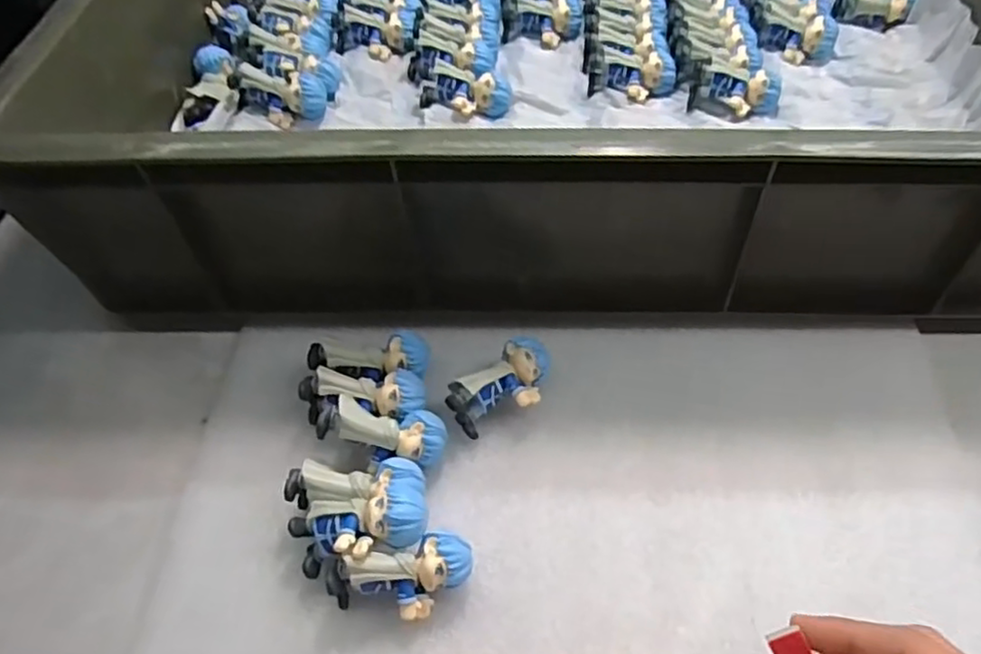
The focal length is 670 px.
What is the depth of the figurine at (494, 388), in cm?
36.4
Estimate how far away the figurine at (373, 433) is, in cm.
33.9
